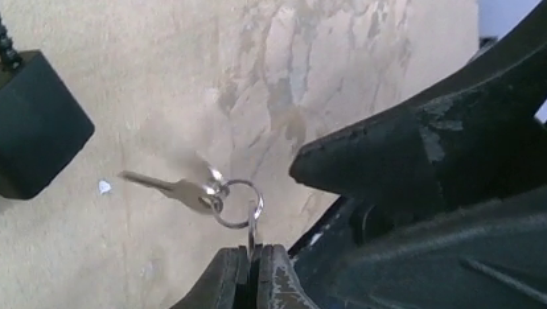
Q: What is the distance between the camera and the spot at [422, 61], in centimetres?
A: 48.8 centimeters
Q: Estimate depth: the spot at [227, 77]. Answer in centimetres.
A: 26.6 centimeters
Q: What's the camera's distance to the spot at [179, 52], in centimetres?
A: 23.7 centimeters
Q: Give me the depth of the spot at [530, 137]. Answer in centimetres.
A: 20.1 centimeters
Q: What is the depth value of the spot at [271, 83], in centimetres?
A: 29.7 centimeters
Q: How far off is the spot at [367, 29] from whoever took this picture, in centimetres?
A: 38.9 centimeters
